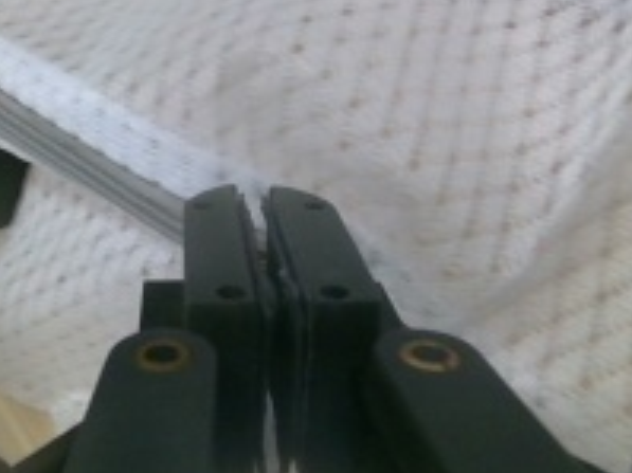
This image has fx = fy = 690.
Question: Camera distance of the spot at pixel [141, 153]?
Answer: roughly 11.0 cm

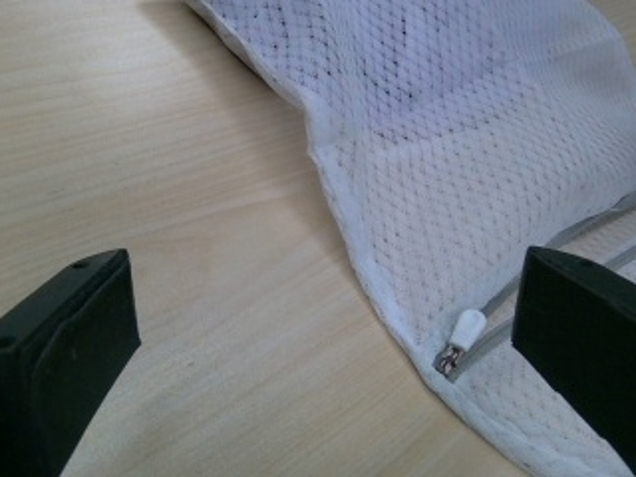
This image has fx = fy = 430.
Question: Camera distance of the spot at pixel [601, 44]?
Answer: roughly 31.8 cm

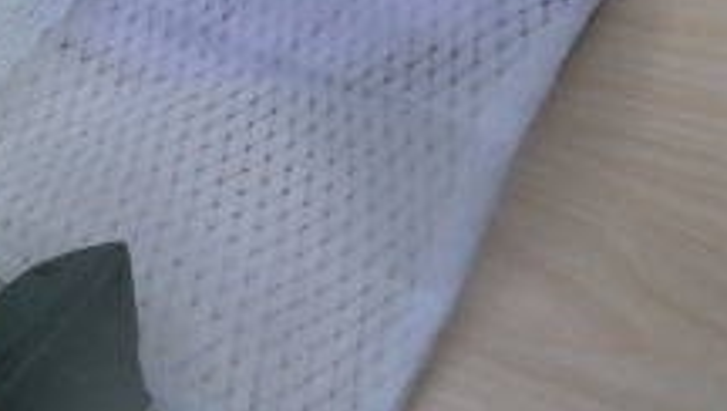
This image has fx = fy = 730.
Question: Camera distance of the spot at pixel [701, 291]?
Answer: roughly 17.7 cm

